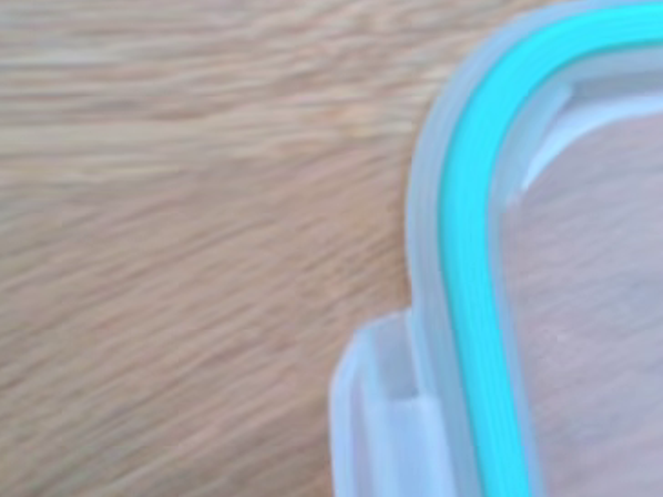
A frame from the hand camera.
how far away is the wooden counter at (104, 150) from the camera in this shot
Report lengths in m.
0.142 m
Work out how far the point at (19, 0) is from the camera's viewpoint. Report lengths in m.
0.139 m
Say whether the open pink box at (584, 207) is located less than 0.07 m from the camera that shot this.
not visible
